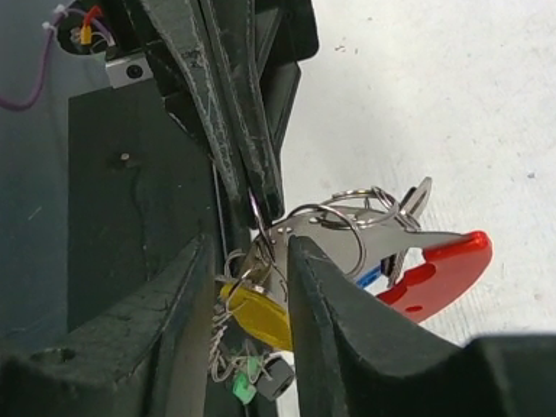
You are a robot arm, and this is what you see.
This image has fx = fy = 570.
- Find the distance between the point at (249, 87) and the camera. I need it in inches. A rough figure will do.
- 6 inches
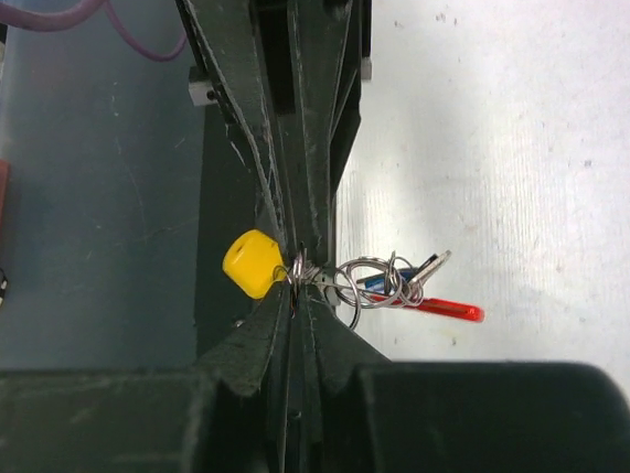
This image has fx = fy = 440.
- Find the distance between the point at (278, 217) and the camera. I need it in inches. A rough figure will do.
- 6 inches
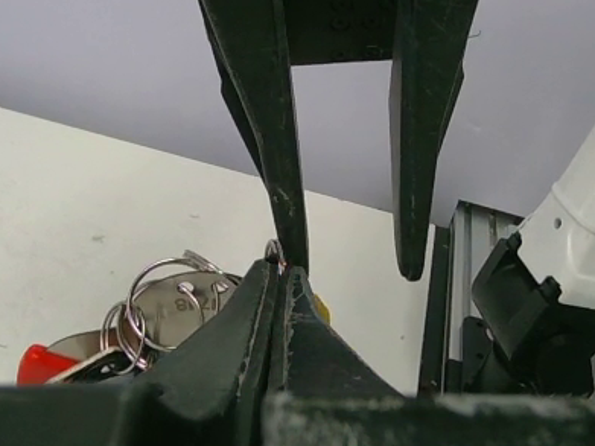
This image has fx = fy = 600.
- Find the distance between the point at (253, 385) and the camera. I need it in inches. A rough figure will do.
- 3 inches
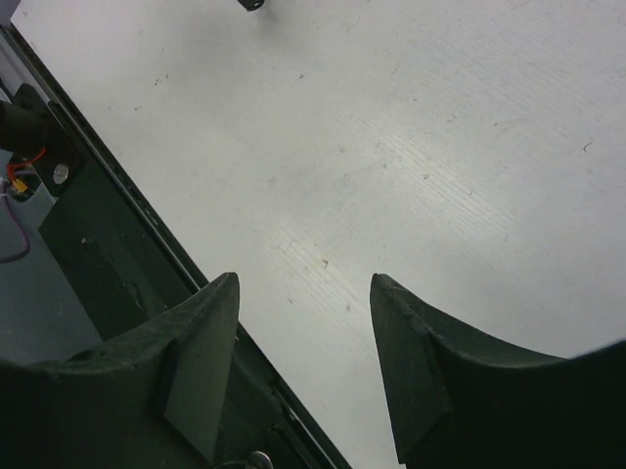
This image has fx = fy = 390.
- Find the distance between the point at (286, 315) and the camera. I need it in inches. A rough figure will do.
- 14 inches
